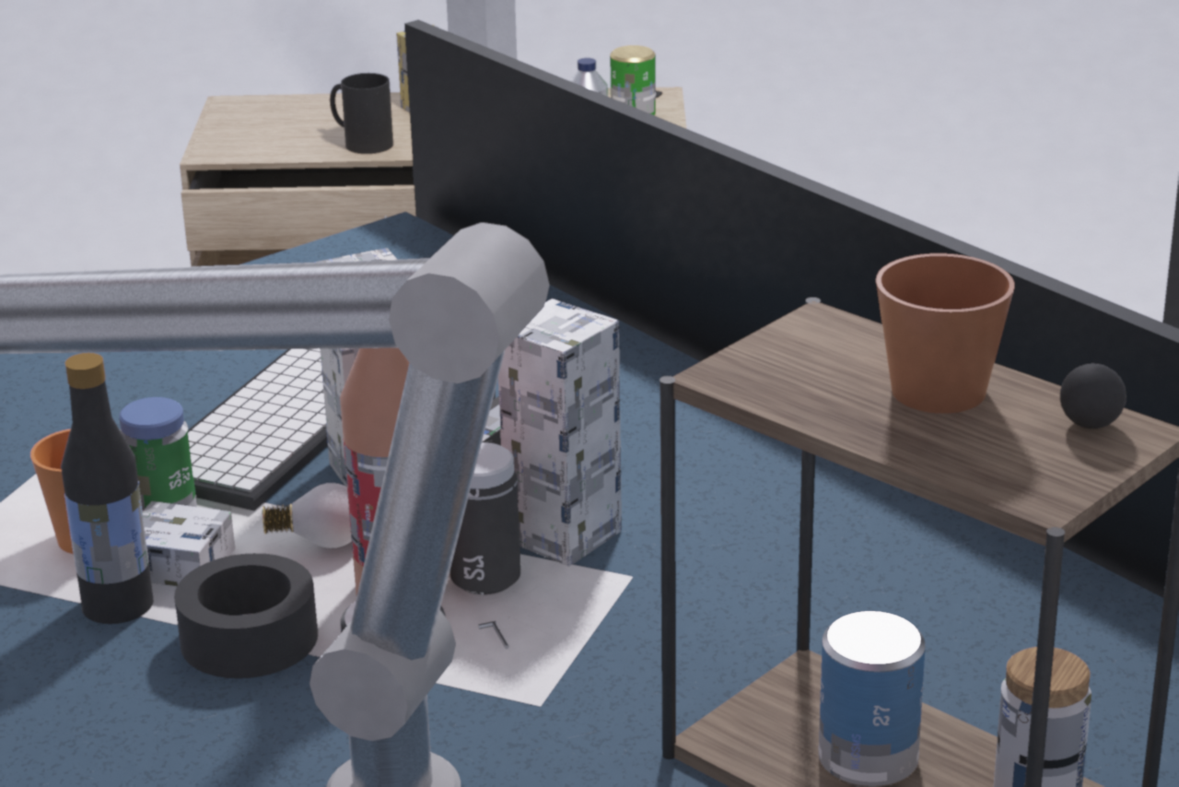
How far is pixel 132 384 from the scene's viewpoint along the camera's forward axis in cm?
228.1

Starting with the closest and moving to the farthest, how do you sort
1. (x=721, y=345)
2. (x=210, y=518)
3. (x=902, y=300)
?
1. (x=902, y=300)
2. (x=210, y=518)
3. (x=721, y=345)

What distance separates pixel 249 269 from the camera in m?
1.49

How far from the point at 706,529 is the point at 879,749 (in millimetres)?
410

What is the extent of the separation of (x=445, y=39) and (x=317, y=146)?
45.09 inches

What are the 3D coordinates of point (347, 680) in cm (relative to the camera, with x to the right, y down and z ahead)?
(-16.6, 19.7, 155.8)

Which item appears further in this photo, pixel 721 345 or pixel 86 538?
pixel 721 345

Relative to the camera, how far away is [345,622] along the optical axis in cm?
182.8

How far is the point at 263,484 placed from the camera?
2.07 m

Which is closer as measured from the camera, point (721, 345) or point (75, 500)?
point (75, 500)

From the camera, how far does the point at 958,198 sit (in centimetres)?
483.2

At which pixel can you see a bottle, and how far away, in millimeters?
[103,502], 1843 millimeters

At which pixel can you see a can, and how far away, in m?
(870,698), 1.621 m

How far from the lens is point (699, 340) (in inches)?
91.63

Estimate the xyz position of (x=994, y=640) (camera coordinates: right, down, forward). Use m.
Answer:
(0.330, 0.201, 1.850)

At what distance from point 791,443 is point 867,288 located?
0.61 metres

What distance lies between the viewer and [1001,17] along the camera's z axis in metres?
5.88

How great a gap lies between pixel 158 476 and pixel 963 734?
0.74 metres

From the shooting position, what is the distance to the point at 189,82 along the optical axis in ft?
18.25
